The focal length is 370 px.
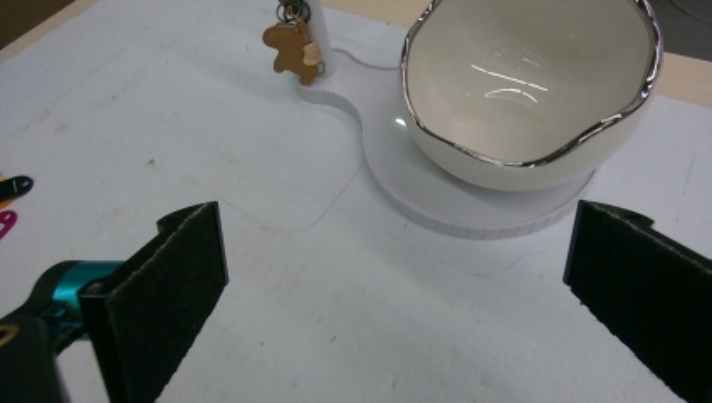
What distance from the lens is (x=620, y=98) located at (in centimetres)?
18.3

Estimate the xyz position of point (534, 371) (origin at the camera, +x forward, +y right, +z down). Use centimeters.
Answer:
(19.4, 9.6, 9.2)

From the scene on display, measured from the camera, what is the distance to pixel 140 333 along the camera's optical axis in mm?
60

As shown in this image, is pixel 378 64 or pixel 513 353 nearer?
pixel 513 353

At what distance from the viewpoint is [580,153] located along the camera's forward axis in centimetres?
17.2

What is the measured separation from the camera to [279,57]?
0.288 m

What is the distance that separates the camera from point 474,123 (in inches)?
10.31

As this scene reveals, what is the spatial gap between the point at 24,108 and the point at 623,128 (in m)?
0.522

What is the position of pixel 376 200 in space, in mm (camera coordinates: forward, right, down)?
(263, 15, 0)

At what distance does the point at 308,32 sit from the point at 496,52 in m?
0.139

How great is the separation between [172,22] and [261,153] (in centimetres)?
25.4

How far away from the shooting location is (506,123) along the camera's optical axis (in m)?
0.257

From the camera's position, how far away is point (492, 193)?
0.779 feet

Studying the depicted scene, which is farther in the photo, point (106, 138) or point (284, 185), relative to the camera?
point (106, 138)

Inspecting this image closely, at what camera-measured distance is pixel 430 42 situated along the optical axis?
0.225 m

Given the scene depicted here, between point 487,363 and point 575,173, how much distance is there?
112 mm

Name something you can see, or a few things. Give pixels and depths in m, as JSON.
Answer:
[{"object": "tag", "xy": [294, 46], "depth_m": 0.280}, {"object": "bowl", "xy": [526, 83], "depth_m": 0.245}]

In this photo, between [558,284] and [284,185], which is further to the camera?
[284,185]
